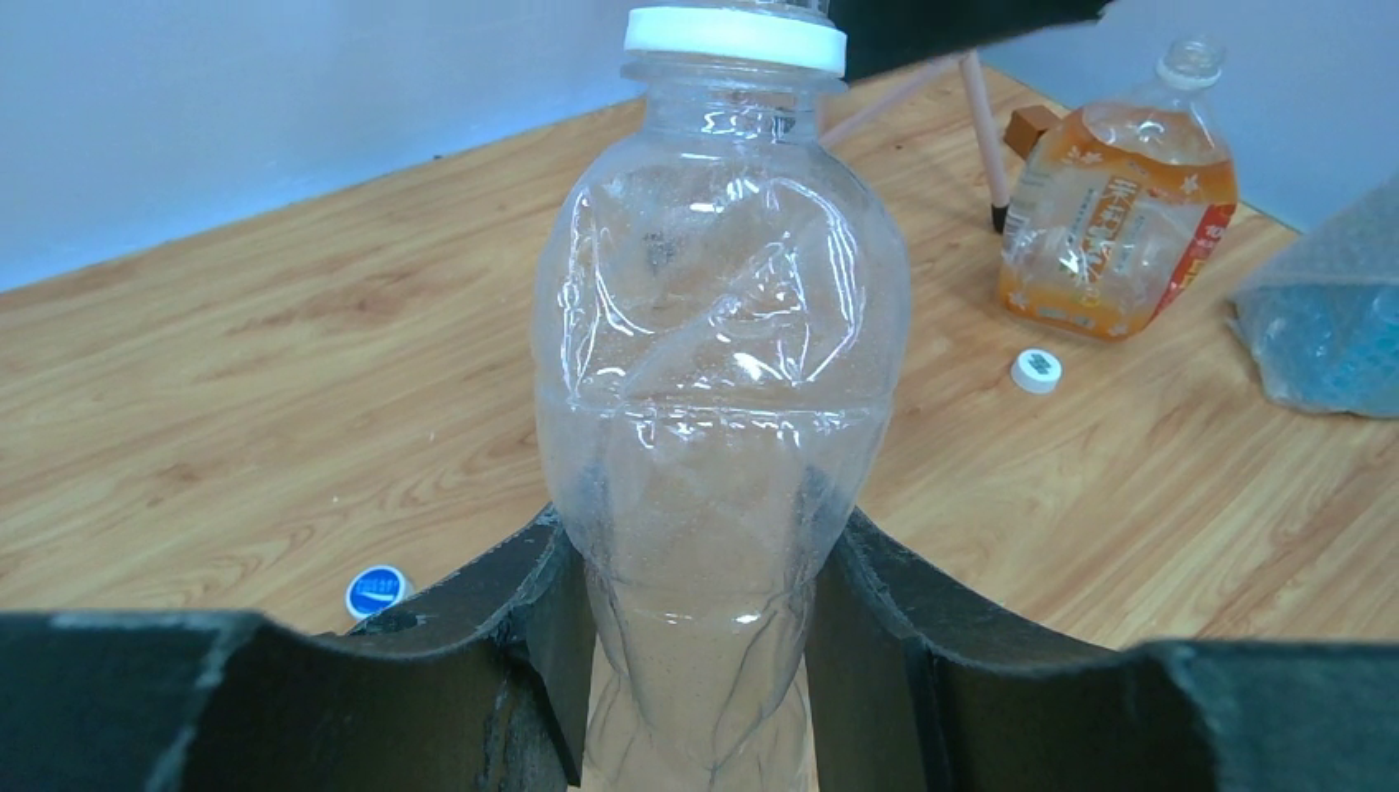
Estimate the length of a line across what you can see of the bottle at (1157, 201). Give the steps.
Physical size: about 12.2 cm
Opposite edges: (1042, 138), (1220, 236)
Apparent size = sqrt((1220 - 1042)^2 + (236 - 138)^2) = 203 px
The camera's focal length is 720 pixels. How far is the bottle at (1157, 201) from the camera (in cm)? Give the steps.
Distance = focal length * physical size / apparent size = 720 * 12.2 / 203 = 43.3 cm
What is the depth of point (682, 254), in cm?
9.1
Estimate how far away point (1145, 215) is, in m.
0.432
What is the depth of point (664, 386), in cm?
9.0
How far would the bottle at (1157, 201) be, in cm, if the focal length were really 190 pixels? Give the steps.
Distance = focal length * physical size / apparent size = 190 * 12.2 / 203 = 11.4 cm
